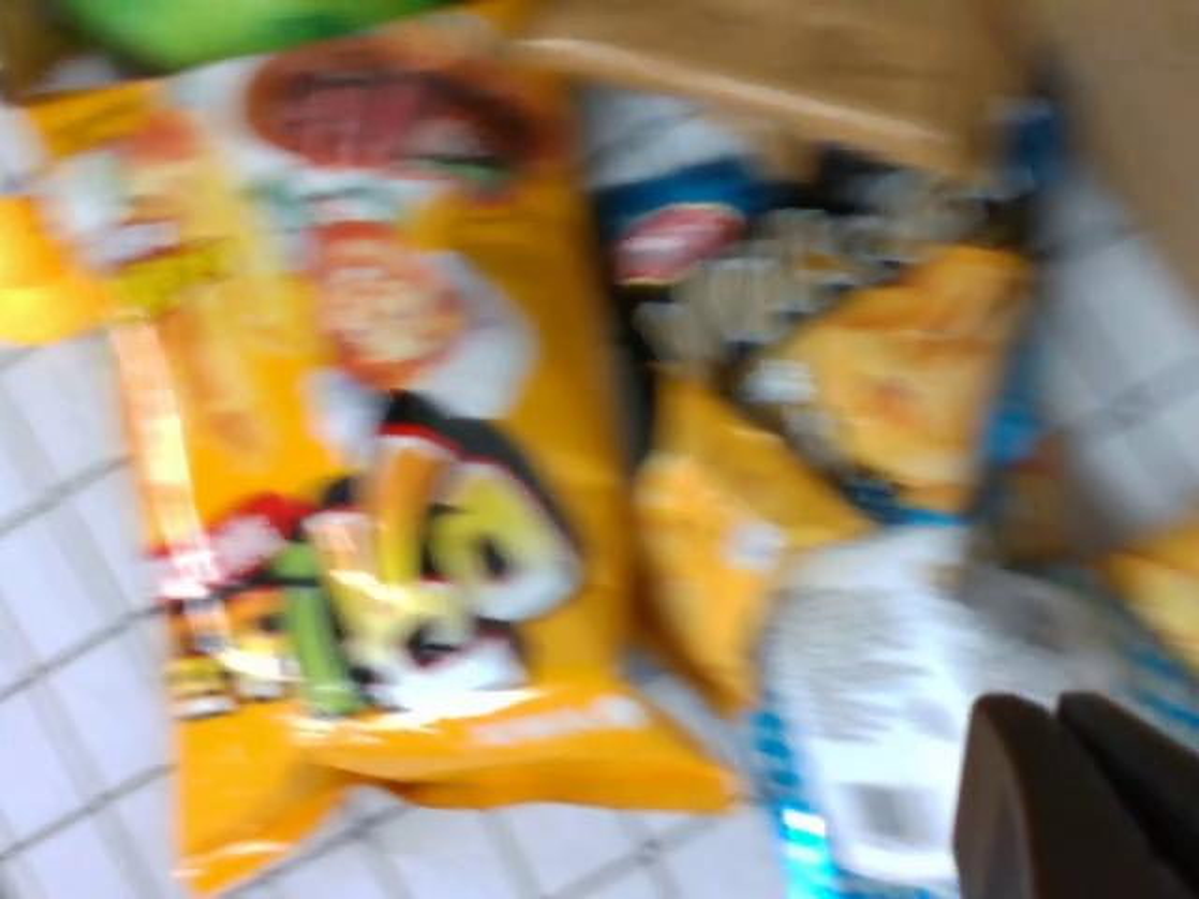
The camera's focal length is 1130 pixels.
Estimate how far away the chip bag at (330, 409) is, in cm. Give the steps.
True size ≈ 21.5 cm
Endpoints: (245, 60), (426, 800)
Apparent size = sqrt((426 - 245)^2 + (800 - 60)^2) = 762 px
Depth = focal length * true size / apparent size = 1130 * 21.5 / 762 = 31.9 cm
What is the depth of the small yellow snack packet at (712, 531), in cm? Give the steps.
True size ≈ 6.5 cm
Endpoints: (652, 620), (777, 436)
Apparent size = sqrt((777 - 652)^2 + (620 - 436)^2) = 222 px
Depth = focal length * true size / apparent size = 1130 * 6.5 / 222 = 33.1 cm
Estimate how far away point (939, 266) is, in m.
0.308
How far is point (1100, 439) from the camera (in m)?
0.354
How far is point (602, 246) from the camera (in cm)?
35.3
